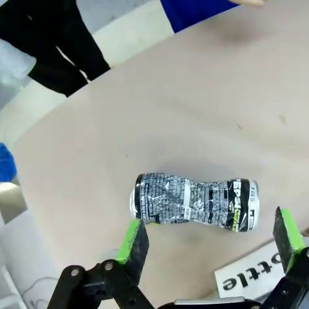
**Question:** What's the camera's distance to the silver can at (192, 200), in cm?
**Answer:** 23.1cm

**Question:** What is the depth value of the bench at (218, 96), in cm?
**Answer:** 28.8cm

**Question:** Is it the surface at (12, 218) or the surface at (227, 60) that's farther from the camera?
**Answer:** the surface at (12, 218)

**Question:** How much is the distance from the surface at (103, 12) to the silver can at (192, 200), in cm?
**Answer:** 179.5cm

